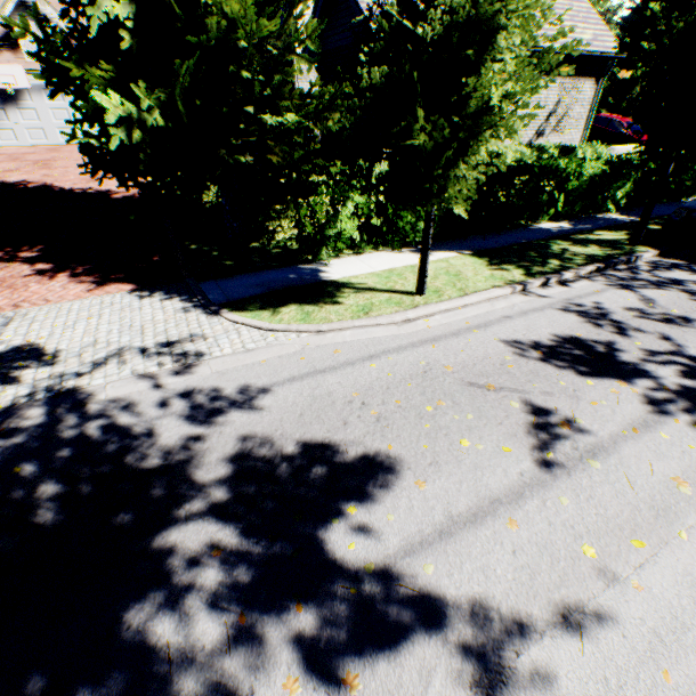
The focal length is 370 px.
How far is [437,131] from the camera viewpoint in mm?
4623

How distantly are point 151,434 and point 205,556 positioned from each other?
1.76 metres

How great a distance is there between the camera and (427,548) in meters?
3.17

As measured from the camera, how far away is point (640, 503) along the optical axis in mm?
3557

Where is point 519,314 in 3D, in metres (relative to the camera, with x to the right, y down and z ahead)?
(3.19, -0.63, 6.84)

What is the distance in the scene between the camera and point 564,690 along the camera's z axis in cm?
241

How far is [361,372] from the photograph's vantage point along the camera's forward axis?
5.26m

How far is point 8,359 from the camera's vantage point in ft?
17.7

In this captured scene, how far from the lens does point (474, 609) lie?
2.79 m

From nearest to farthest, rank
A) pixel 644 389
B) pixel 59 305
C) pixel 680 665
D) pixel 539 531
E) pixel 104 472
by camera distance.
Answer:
1. pixel 680 665
2. pixel 539 531
3. pixel 104 472
4. pixel 644 389
5. pixel 59 305

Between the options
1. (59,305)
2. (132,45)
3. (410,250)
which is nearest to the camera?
(132,45)

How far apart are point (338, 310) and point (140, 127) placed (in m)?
4.90

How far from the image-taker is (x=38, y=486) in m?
3.63

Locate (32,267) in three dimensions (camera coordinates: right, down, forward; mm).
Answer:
(-7149, -1826, 8169)

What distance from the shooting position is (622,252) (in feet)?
30.9

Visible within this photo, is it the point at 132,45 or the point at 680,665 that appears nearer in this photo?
the point at 680,665

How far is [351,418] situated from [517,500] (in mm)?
1943

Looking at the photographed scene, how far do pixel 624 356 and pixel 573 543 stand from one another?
3700 mm

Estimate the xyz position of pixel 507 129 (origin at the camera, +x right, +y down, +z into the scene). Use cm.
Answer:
(201, -276, 464)

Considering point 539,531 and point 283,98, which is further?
point 283,98

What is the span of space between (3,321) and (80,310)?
1213mm

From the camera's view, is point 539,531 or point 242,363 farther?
point 242,363

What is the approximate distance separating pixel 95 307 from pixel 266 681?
22.7ft
